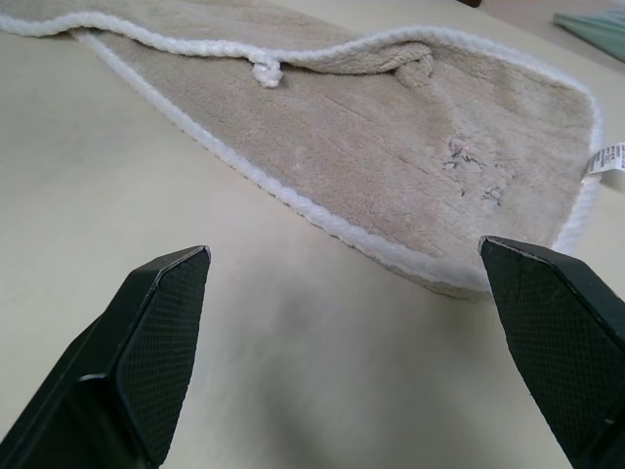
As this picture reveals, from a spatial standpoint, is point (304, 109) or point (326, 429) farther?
point (304, 109)

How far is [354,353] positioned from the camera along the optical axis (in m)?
0.146

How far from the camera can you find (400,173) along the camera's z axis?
21.2 cm

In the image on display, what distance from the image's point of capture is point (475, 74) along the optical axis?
0.869 ft

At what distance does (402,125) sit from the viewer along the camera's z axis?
0.790ft

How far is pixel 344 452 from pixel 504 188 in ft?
0.539

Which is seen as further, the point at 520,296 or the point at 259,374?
the point at 259,374

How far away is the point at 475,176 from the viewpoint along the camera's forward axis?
0.715 feet

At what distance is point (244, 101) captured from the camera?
240 millimetres

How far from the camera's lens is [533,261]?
0.261 feet

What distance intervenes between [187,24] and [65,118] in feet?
0.423

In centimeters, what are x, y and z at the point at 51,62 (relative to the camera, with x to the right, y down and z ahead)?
(-16.6, -11.1, 24.6)

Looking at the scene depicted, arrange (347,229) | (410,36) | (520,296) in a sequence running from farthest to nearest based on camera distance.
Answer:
(410,36), (347,229), (520,296)

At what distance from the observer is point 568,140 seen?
0.245m

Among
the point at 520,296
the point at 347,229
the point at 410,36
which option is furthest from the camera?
the point at 410,36

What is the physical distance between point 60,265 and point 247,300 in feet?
0.256

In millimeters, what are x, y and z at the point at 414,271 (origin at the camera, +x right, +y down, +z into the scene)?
(48, 16, 172)

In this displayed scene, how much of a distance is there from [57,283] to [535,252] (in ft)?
0.537

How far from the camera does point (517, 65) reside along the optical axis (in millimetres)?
253

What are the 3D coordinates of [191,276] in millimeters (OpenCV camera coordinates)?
(-27, 10, 89)

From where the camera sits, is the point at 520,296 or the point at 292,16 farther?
the point at 292,16

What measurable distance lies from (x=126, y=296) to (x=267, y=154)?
15.3 centimetres

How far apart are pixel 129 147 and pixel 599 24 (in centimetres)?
44.0
